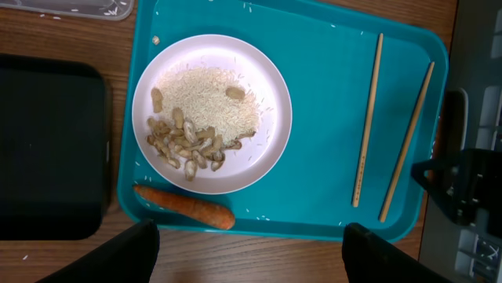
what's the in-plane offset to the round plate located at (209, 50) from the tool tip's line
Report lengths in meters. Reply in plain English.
Before approaching the round plate, the arm must first move 0.049 metres left and 0.037 metres up.

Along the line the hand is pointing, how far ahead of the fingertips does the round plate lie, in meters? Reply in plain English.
The round plate lies ahead of the gripper tips, along the gripper axis, by 0.246 metres.

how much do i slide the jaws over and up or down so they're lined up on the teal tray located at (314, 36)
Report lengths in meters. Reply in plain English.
Pointing the fingers straight at the teal tray calls for a shift of 0.082 metres right and 0.050 metres up.

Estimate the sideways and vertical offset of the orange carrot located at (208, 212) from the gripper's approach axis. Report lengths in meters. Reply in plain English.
The alignment correction needed for the orange carrot located at (208, 212) in the tool frame is 0.051 metres left and 0.136 metres down.

